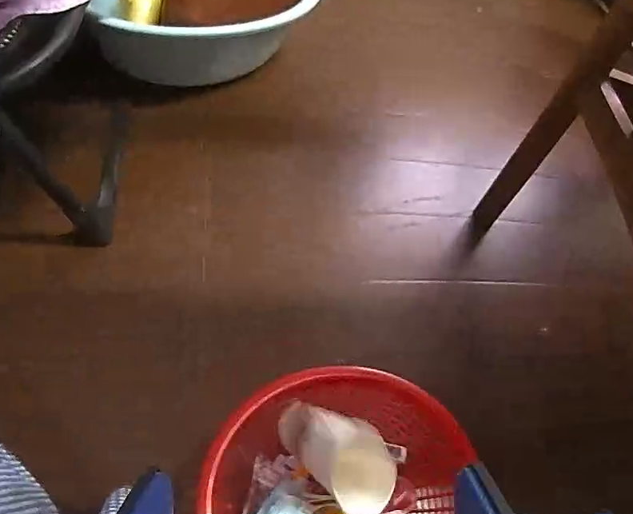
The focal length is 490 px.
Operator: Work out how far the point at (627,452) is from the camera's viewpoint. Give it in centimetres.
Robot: 54.1
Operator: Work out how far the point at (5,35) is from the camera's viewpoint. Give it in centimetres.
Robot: 30.7
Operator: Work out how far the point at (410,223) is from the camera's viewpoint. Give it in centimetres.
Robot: 65.9
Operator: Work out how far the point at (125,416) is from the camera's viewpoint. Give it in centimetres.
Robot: 48.7
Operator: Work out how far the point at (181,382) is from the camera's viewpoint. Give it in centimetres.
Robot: 51.5
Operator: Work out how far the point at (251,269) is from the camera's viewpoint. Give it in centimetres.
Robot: 59.2
